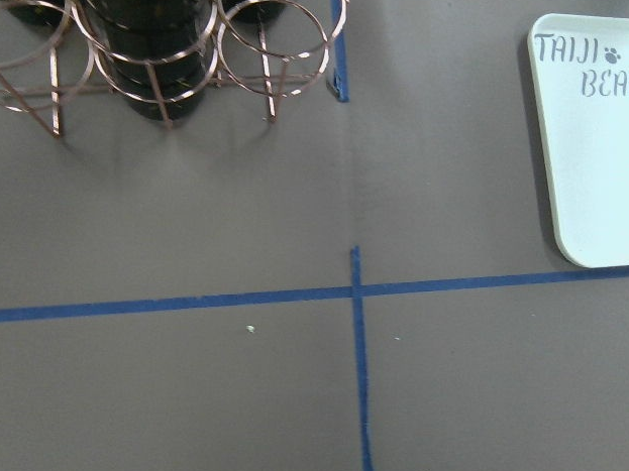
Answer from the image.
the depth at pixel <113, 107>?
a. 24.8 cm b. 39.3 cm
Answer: b
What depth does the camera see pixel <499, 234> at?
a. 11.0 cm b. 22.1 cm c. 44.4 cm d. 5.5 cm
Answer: c
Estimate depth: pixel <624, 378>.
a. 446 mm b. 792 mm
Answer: a
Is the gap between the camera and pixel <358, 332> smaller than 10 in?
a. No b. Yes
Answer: a
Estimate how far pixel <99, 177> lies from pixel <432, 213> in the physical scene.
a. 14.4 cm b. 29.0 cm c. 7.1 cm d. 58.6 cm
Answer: b
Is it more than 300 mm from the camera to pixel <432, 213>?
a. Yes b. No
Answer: a
